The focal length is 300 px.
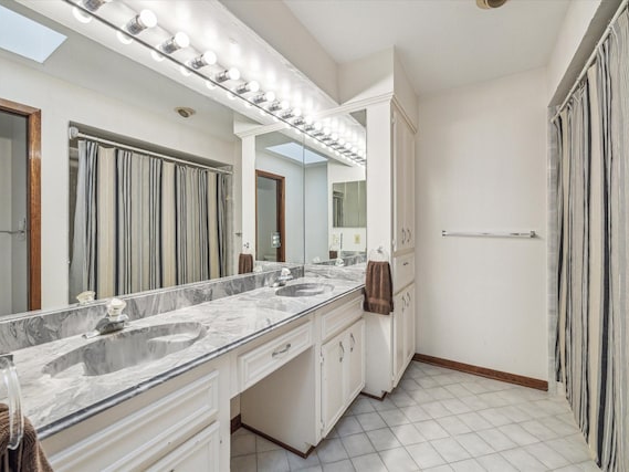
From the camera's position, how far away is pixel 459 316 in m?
2.57

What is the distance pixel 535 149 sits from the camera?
227 centimetres

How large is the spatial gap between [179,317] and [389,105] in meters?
1.83

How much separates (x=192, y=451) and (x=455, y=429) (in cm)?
161

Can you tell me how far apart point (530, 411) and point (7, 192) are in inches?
115

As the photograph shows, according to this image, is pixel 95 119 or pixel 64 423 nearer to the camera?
pixel 64 423

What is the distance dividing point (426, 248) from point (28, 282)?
2.61m

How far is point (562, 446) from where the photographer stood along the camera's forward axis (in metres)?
1.66

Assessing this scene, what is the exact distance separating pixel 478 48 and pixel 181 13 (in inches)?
74.4

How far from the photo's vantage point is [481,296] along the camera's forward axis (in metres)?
2.48

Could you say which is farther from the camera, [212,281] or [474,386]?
[474,386]

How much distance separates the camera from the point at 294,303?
1.51 m

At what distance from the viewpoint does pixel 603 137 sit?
4.40 feet

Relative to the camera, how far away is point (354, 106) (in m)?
2.18

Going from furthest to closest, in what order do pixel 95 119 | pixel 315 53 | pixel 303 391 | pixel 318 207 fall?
pixel 318 207 → pixel 315 53 → pixel 303 391 → pixel 95 119

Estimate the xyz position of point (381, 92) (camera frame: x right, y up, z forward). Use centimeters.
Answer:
(47, 100, 206)

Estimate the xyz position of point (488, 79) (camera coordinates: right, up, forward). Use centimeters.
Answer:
(142, 129, 242)

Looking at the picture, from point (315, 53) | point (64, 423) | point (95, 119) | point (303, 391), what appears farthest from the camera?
point (315, 53)

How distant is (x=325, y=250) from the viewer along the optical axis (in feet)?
7.87

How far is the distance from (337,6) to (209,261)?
1.58 m

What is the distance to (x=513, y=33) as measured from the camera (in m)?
1.89

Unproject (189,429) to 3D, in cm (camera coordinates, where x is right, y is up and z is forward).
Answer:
(-37, -58, 89)
